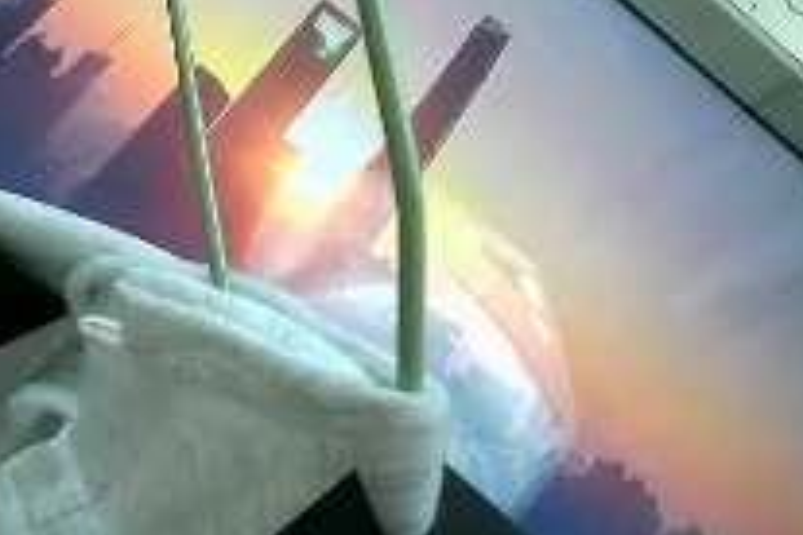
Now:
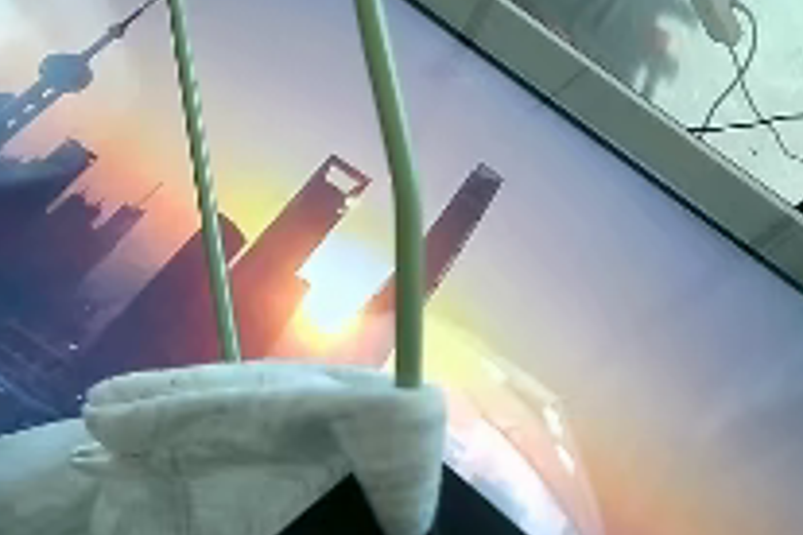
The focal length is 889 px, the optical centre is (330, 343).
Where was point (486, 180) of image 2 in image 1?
[493, 34]
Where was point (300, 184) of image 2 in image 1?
[288, 32]
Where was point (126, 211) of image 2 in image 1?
[89, 59]
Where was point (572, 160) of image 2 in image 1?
[579, 12]
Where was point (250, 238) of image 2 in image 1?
[233, 93]
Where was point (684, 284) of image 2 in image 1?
[689, 153]
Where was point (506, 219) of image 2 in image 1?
[507, 76]
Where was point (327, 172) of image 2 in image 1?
[317, 20]
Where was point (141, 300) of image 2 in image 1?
[112, 161]
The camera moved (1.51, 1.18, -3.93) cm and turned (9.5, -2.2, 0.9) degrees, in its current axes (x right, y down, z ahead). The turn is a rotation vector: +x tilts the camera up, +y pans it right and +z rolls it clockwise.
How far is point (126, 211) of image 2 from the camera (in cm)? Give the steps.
In image 1: (89, 59)
Lens distortion: small
Corrected for the turn = (89, 59) rotated by (-9.5, 2.2, -0.9) degrees = (130, 220)
Disparity in y = 220 - 211 = 9 px, too small to triangulate
Depth ~ 66.6 cm
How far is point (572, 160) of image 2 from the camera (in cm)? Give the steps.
In image 1: (579, 12)
Lens distortion: small
Corrected for the turn = (579, 12) rotated by (-9.5, 2.2, -0.9) degrees = (600, 165)
Disparity in x = 600 - 572 = 28 px
Pixels from centre = 600 - 330 = 270 px
Depth = (focal length * move right - pixels from centre * move ahead) / disparity = (889 * 1.51 - 270 * (-3.93)) / 28 = (1342.39 - (-1061.1)) / 28 = 2403.49 / 28 = 85.8 cm
